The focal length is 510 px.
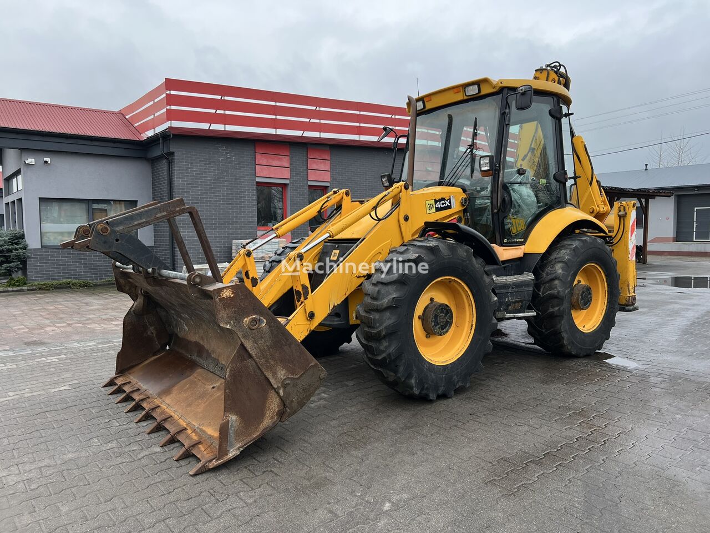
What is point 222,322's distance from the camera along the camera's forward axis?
10.5 feet

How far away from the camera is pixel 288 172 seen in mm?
14414

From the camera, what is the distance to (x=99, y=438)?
380cm

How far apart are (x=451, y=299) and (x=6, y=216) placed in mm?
16414

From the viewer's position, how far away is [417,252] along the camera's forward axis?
4.18 meters

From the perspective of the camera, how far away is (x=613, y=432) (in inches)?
150

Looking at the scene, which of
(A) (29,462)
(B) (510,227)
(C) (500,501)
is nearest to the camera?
(C) (500,501)

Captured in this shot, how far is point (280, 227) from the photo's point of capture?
5.11 metres

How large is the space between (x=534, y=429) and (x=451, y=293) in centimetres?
133

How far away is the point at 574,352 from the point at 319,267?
2975 millimetres

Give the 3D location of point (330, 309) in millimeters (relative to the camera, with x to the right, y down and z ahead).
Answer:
(-194, 346, 4129)

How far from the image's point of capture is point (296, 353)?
136 inches

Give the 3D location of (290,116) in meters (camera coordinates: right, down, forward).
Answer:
(-1.79, -4.19, 14.34)

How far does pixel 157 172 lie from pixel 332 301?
36.9 ft

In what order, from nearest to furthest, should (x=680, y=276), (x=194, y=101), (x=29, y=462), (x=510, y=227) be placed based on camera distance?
(x=29, y=462) → (x=510, y=227) → (x=194, y=101) → (x=680, y=276)

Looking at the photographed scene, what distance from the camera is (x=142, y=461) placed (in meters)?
3.41

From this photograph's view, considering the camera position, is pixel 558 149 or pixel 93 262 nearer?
pixel 558 149

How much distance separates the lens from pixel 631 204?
6977mm

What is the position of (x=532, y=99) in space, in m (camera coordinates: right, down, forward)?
(1.70, -1.60, 4.91)

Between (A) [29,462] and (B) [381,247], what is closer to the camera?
(A) [29,462]

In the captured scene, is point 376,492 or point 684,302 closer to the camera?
point 376,492

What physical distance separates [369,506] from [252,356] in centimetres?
114

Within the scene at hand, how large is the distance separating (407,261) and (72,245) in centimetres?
240
